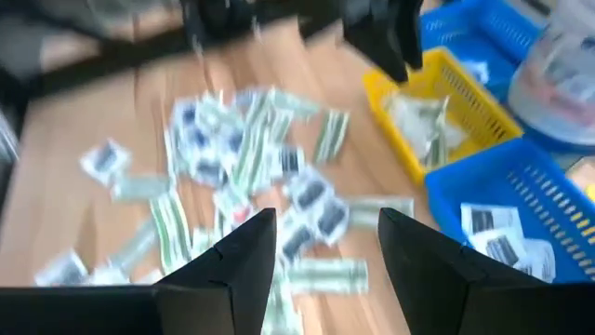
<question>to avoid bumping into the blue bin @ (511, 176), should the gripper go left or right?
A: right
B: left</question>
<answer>B</answer>
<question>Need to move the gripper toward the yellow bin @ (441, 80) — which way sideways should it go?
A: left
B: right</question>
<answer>B</answer>
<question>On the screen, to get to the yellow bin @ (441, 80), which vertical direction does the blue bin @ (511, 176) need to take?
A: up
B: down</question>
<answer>A</answer>
